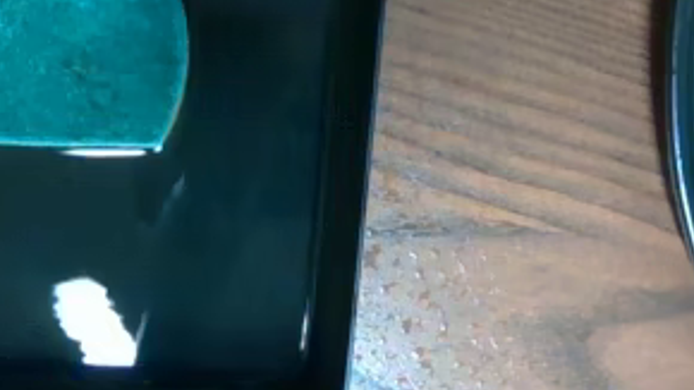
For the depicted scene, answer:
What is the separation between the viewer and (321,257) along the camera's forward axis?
0.25 metres

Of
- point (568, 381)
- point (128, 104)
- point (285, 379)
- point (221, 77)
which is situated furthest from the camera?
point (568, 381)

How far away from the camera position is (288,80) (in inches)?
9.30

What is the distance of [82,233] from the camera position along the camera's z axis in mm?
237

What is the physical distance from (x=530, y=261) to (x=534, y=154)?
0.04 meters

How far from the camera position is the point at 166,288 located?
244 millimetres

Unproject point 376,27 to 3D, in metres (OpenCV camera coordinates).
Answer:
(0.008, -0.044, 0.204)

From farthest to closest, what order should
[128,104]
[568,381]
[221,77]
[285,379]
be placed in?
[568,381], [285,379], [221,77], [128,104]

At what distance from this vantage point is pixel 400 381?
0.877ft

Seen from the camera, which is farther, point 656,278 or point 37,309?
point 656,278

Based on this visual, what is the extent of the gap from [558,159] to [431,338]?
7.4 cm

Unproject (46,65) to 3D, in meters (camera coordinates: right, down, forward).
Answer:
(-0.077, -0.033, 0.202)

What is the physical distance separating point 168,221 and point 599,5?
15.3 centimetres

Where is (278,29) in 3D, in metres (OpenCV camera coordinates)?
(-0.020, -0.049, 0.233)

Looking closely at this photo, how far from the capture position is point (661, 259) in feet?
0.89

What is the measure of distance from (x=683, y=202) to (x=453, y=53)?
0.09 metres

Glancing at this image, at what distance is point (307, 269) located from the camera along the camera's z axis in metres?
0.25

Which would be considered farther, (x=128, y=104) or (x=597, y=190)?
(x=597, y=190)

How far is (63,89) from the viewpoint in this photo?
0.667ft

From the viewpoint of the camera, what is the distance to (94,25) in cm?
20.3

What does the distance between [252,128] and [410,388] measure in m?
0.10

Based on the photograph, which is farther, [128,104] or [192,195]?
[192,195]

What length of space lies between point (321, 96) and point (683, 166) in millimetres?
123
